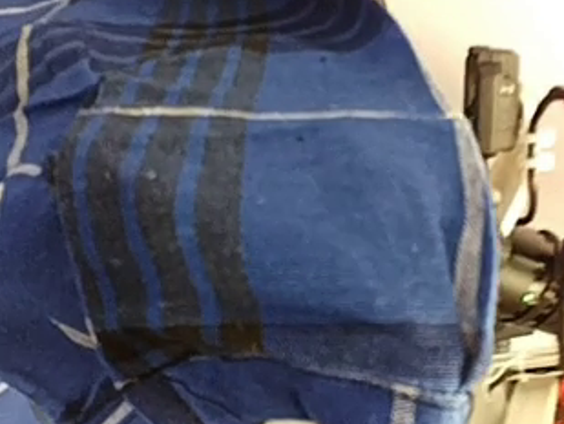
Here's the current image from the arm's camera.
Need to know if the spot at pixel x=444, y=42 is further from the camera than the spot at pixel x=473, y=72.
Yes
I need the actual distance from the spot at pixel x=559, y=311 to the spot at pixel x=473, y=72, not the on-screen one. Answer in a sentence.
The distance of the spot at pixel x=559, y=311 from the spot at pixel x=473, y=72 is about 13.7 centimetres.
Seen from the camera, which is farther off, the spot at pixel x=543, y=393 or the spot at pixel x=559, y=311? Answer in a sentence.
When the spot at pixel x=543, y=393 and the spot at pixel x=559, y=311 are compared by camera distance, the farther is the spot at pixel x=543, y=393.
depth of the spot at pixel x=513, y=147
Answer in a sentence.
Seen from the camera, the spot at pixel x=513, y=147 lies at a depth of 29.1 centimetres.
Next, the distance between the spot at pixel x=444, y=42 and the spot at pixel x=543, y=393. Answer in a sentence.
The distance of the spot at pixel x=444, y=42 from the spot at pixel x=543, y=393 is about 50.3 centimetres.
